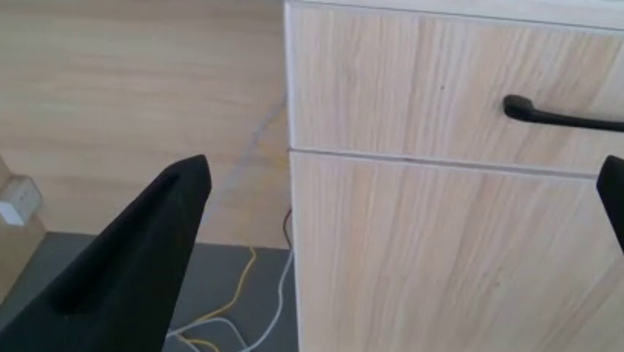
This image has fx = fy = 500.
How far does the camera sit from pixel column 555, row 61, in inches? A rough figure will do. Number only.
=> 13
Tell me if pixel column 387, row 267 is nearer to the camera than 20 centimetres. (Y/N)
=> N
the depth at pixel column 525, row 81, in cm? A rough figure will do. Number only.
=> 35
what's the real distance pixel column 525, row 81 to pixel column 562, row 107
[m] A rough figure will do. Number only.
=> 0.04
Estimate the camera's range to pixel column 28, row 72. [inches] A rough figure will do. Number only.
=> 42
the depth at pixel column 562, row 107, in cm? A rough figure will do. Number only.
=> 36
